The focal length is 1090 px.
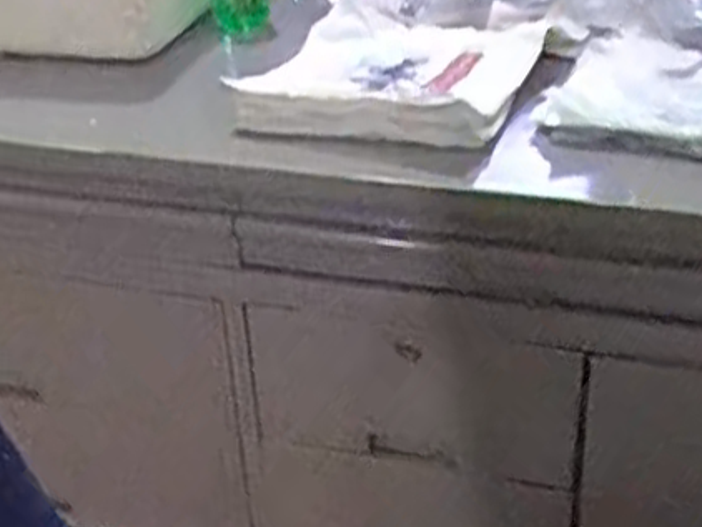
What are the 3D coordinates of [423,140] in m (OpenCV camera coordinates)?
(0.059, -0.100, 0.898)

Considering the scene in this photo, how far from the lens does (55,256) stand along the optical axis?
1029mm

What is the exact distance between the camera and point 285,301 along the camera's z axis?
948mm

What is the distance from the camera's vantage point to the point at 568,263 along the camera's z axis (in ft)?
2.679

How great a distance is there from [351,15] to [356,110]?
233 mm

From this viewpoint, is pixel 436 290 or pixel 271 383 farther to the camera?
pixel 271 383

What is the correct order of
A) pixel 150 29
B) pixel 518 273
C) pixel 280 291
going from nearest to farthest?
1. pixel 518 273
2. pixel 280 291
3. pixel 150 29

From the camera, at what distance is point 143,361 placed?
103.4 centimetres

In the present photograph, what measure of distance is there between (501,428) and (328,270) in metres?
0.209

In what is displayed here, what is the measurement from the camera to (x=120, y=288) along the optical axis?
1.009 metres

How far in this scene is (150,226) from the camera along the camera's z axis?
0.980m

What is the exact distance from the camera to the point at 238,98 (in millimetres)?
973

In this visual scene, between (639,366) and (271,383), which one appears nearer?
(639,366)

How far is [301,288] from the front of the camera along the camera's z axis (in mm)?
933

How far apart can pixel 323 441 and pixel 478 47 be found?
1.327 feet

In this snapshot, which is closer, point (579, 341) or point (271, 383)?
point (579, 341)

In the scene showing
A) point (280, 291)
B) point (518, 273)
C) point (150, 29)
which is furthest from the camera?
point (150, 29)

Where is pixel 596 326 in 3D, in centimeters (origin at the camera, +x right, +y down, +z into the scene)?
(19.3, 5.0, 85.0)

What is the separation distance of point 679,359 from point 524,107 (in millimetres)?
278

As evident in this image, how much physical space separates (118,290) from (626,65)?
0.510 metres

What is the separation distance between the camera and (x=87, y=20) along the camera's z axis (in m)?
1.073

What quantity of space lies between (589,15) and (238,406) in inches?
21.49

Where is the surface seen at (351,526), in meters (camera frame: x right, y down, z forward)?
(0.001, 0.255, 1.048)
